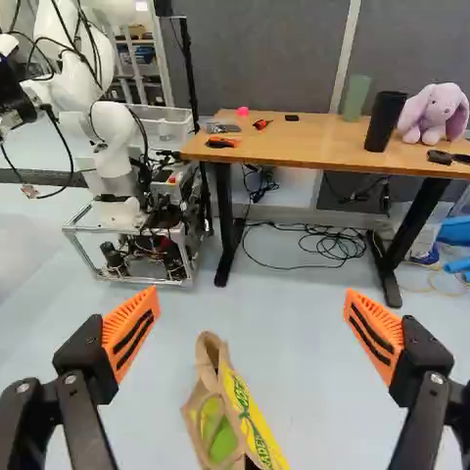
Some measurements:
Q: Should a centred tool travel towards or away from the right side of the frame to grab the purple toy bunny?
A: towards
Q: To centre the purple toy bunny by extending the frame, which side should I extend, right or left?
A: right
